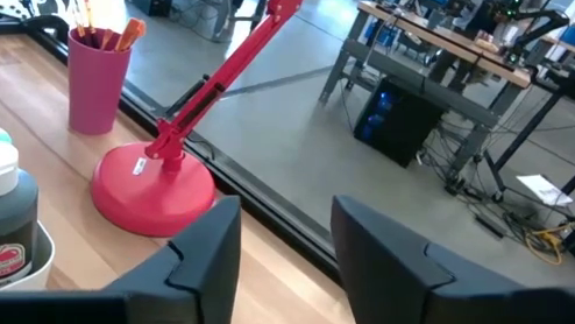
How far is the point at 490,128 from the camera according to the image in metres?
2.69

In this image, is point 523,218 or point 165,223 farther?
point 523,218

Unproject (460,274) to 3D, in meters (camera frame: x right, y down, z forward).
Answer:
(0.029, 0.019, 0.067)

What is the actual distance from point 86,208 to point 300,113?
8.068ft

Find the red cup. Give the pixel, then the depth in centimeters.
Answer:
(98, 90), 46.7 centimeters

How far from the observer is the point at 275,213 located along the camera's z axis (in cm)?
49.3

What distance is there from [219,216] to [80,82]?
18.07 inches

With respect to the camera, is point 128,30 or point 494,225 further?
point 494,225

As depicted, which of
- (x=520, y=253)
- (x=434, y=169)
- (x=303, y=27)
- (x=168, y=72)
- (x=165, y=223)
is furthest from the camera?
(x=303, y=27)

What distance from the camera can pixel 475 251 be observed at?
221.0 cm

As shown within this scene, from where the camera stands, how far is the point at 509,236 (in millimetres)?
2486

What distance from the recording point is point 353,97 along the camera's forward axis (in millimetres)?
3434

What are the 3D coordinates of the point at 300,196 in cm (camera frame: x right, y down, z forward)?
(6.5, 17.9, 201.7)

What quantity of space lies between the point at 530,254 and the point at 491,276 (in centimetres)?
278.1

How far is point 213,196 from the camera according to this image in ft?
1.54

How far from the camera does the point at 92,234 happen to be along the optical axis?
383mm

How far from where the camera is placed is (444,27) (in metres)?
2.85

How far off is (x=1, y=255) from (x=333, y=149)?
2.39 m
